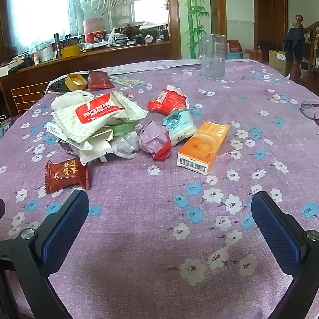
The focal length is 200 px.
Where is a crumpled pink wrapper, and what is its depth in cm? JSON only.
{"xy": [155, 139], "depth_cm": 28.1}
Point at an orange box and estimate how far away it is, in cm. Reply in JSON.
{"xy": [203, 146], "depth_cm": 28.0}
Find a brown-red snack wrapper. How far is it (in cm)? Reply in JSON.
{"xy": [66, 172], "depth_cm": 24.1}
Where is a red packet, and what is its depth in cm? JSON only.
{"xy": [166, 103], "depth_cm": 45.8}
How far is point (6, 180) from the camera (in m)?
0.26
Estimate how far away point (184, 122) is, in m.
0.32
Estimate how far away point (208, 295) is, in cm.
12.4
